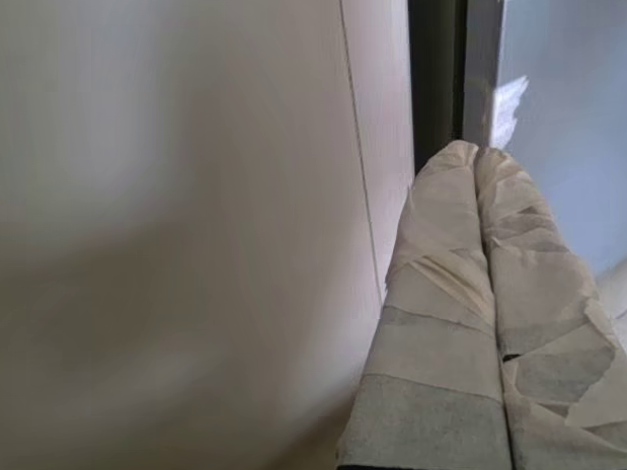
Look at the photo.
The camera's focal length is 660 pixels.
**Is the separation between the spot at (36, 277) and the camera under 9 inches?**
No

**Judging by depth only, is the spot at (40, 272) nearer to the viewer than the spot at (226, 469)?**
Yes

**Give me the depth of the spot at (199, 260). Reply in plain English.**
Depth: 25.5 inches.

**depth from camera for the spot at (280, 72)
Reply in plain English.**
21.3 inches or so.

